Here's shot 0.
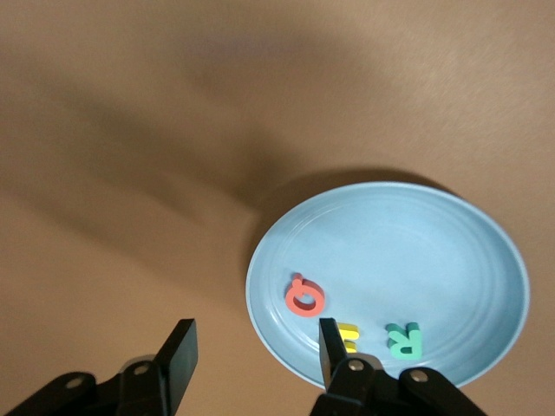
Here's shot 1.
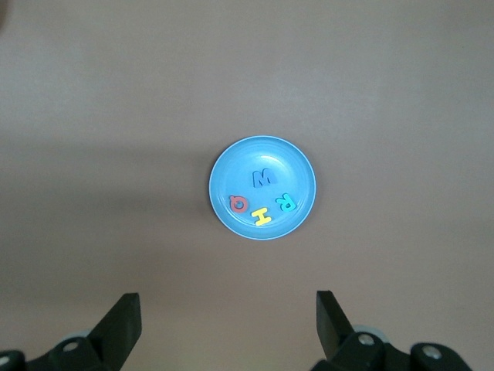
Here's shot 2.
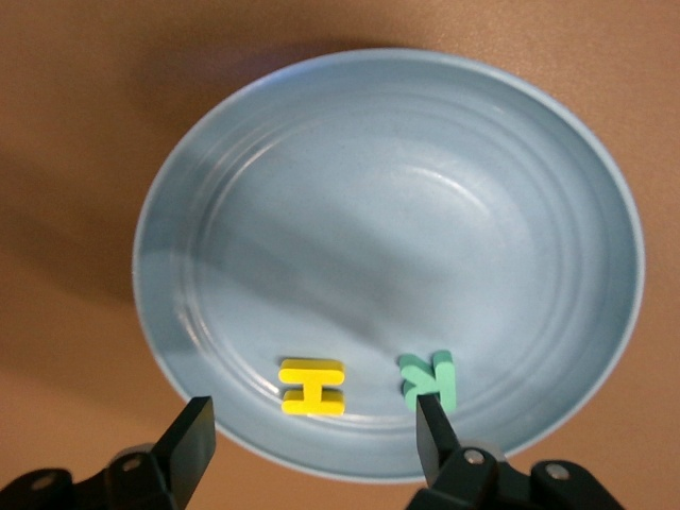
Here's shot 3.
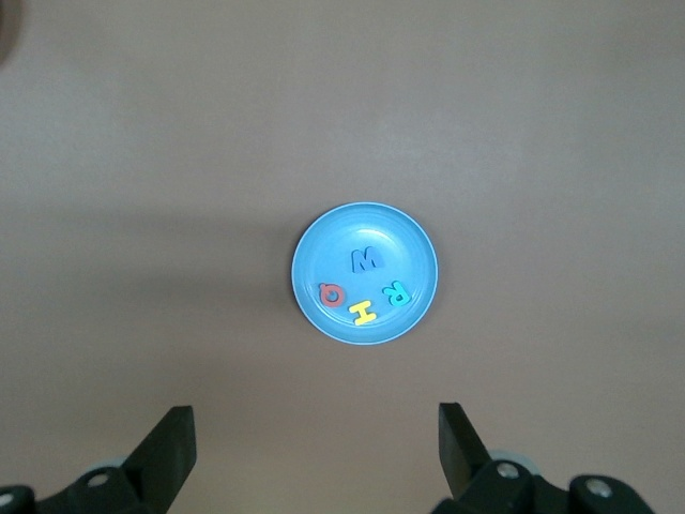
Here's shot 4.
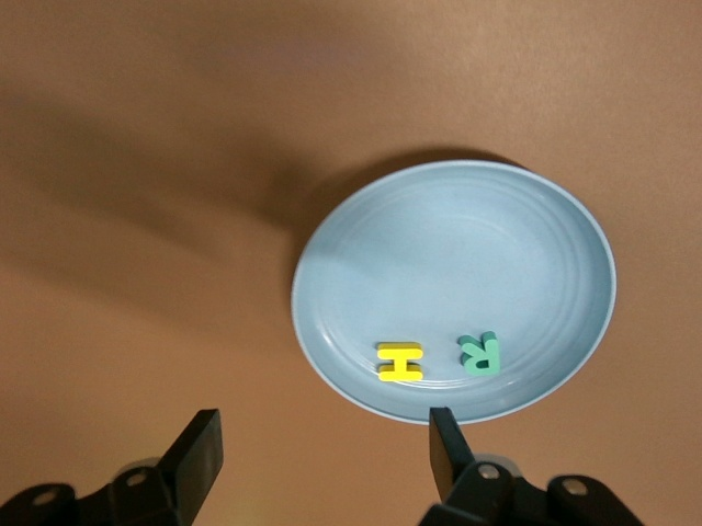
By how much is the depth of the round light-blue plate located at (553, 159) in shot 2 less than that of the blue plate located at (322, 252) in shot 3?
429 mm
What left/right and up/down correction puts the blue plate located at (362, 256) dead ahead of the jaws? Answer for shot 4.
18 mm to the right, 52 mm up
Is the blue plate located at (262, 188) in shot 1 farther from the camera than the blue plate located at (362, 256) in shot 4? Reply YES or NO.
YES
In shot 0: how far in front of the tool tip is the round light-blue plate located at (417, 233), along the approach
approximately 76 mm
